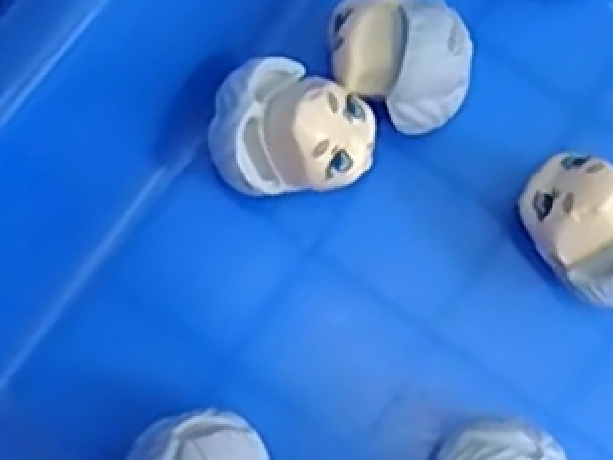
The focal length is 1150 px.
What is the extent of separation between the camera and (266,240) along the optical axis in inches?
8.47

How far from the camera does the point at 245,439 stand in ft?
0.63

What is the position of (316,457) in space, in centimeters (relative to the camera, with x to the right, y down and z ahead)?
(0.2, 4.0, 20.9)

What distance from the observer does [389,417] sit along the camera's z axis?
0.21m

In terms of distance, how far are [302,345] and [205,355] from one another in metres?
0.02

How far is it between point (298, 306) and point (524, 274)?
0.140 ft

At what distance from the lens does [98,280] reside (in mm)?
215

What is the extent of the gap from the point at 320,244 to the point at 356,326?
0.02 m

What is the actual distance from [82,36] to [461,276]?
0.09m

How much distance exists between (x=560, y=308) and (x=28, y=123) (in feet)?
0.33

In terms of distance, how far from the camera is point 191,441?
186 millimetres

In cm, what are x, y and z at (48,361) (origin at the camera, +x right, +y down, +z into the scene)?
(-4.5, 2.3, 21.1)

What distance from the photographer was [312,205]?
216 millimetres

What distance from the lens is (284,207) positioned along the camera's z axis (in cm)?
21.6

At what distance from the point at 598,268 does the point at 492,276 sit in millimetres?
25

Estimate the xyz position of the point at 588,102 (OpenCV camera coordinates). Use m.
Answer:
(0.055, -0.025, 0.221)

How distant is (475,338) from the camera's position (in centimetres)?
21.5

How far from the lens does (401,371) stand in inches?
8.42
